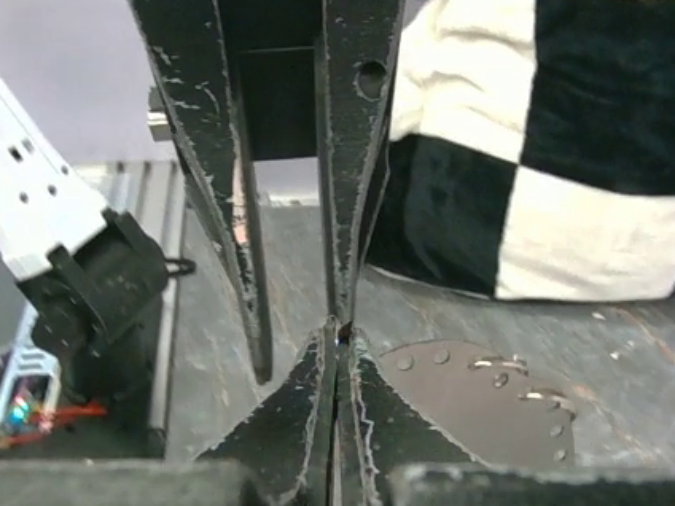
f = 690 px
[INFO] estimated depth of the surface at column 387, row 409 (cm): 9.7
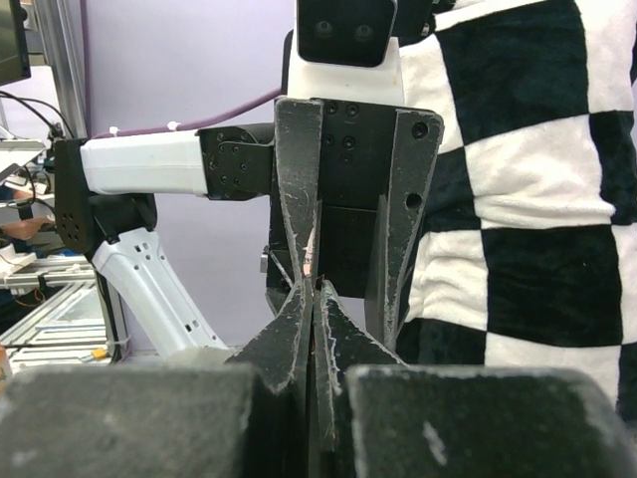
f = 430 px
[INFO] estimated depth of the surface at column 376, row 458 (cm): 3.0
